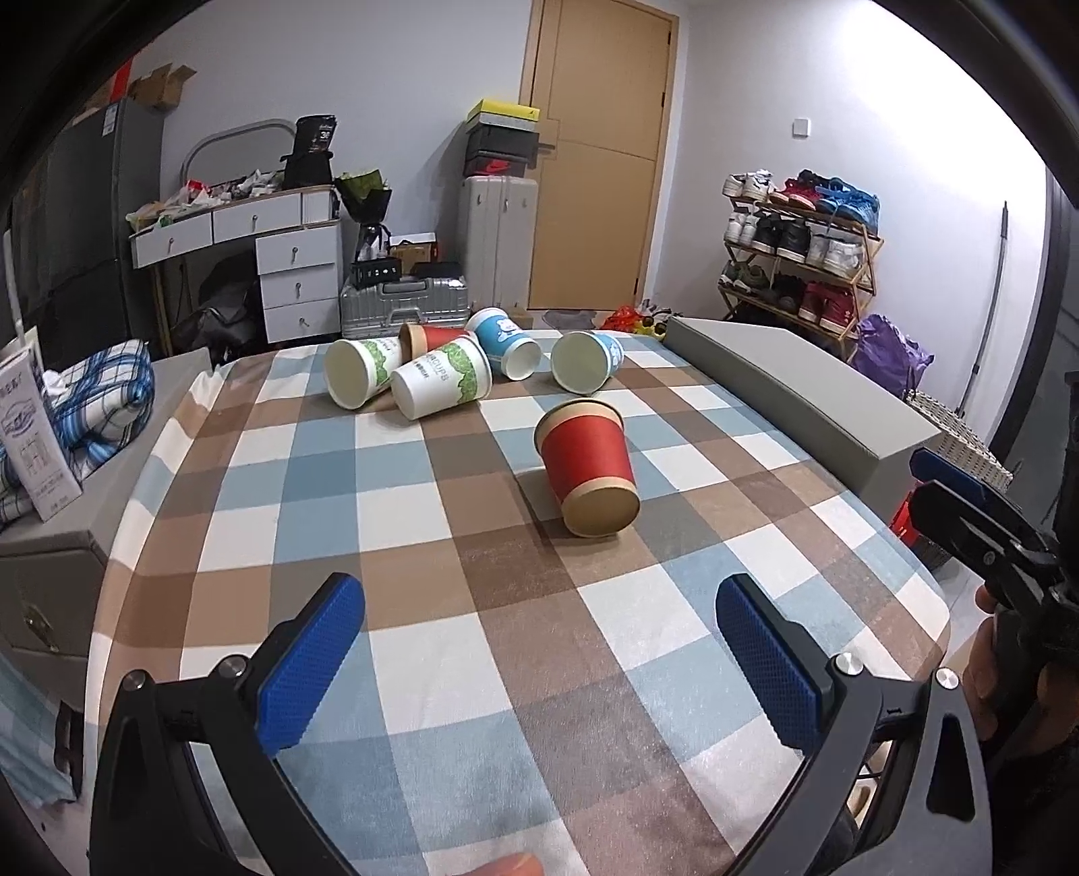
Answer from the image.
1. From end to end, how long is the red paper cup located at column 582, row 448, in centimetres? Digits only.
10.0
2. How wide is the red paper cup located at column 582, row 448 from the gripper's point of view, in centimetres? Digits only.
5.7
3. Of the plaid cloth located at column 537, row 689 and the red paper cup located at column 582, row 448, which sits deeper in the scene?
red paper cup
